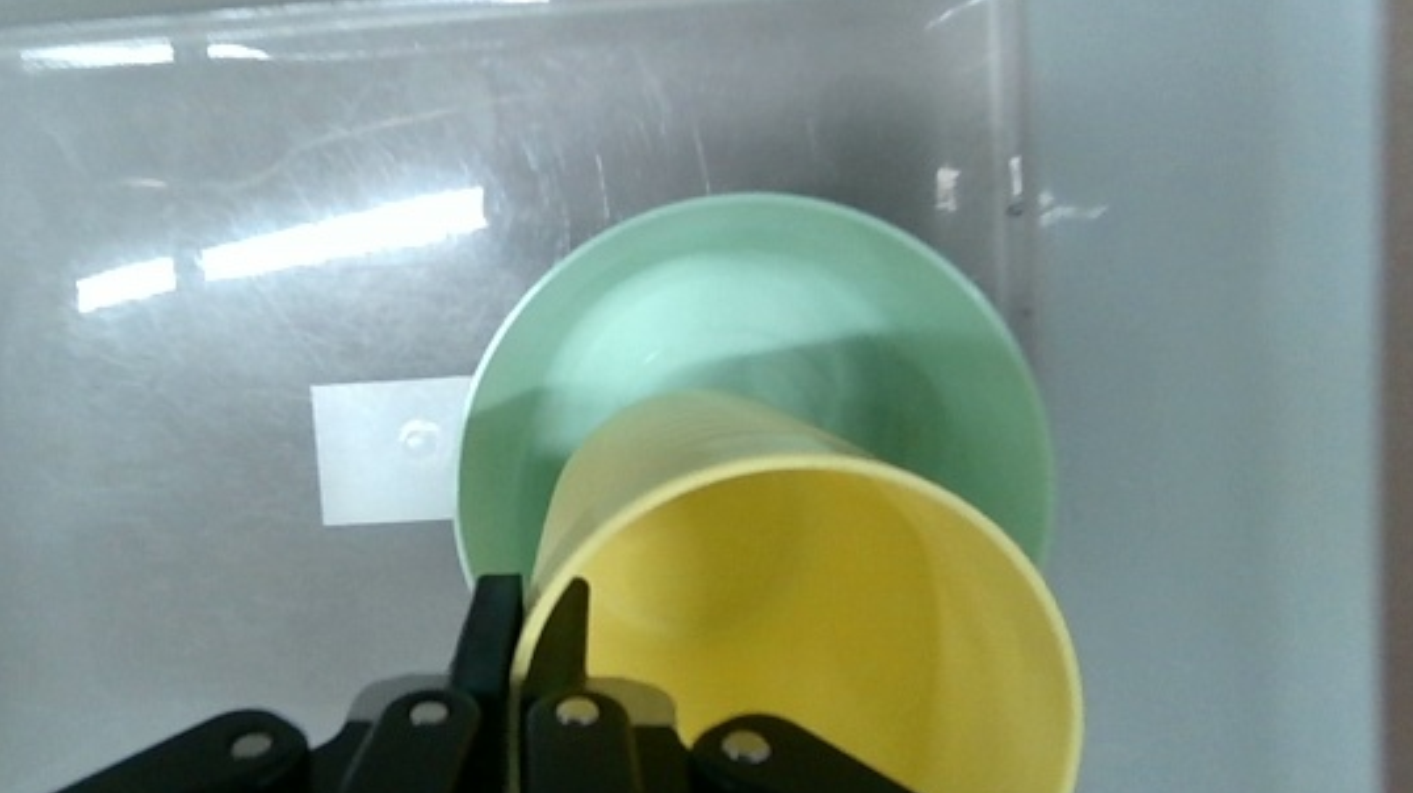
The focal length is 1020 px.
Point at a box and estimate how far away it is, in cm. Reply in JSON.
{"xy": [119, 77], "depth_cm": 24.5}
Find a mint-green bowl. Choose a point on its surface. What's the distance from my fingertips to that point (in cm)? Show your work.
Where the fingertips would meet: at (527, 677), depth ≈ 16.4 cm
Mint-green bowl: at (797, 305), depth ≈ 24.1 cm
Ahead = object depth - fingertip depth = 24.1 - 16.4 = 7.7 cm
Right of the fingertips ≈ 5.9 cm
Down from the fingertips ≈ -5.9 cm
Total distance = √(ahead² + right² + down²) = √(7.7² + 5.9² + (-5.9)²) = 11.4 cm
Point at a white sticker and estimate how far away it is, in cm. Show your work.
Pixel: (387, 437)
Opposite edges: (389, 381), (397, 520)
Size in the image = √((397 - 389)² + (520 - 381)²) = 139 px
Physical size ≈ 3.5 cm
Depth = focal length · physical size / size in the image = 1020 · 3.5 / 139 = 25.7 cm
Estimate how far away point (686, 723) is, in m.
0.202
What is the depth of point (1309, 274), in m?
0.152
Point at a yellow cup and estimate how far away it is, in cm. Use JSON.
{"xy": [773, 571], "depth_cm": 22.2}
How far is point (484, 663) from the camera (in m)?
0.133
